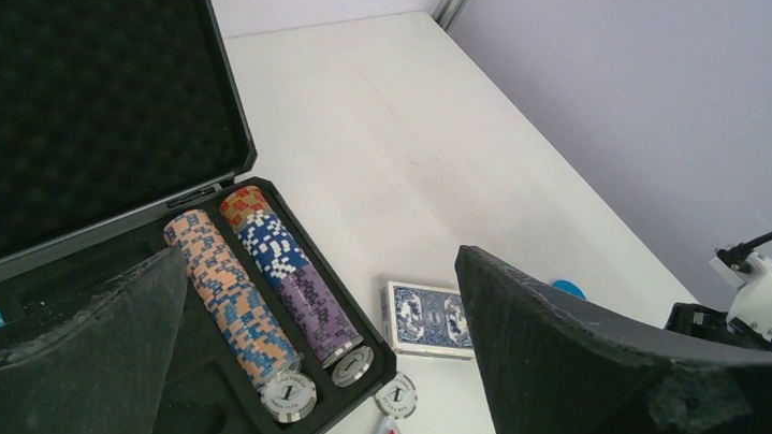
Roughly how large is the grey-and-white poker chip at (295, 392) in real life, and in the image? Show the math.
True size ≈ 3.7 cm
Edges: (270, 411), (312, 380)
Apparent size = sqrt((312 - 270)^2 + (411 - 380)^2) = 52 px
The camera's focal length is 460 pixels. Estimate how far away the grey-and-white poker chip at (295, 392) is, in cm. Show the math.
Depth = focal length * true size / apparent size = 460 * 3.7 / 52 = 32.7 cm
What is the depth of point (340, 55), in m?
0.655
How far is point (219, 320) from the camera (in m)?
0.334
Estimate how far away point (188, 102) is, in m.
0.397
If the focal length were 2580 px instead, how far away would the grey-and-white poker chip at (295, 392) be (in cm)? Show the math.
Depth = focal length * true size / apparent size = 2580 * 3.7 / 52 = 183.6 cm
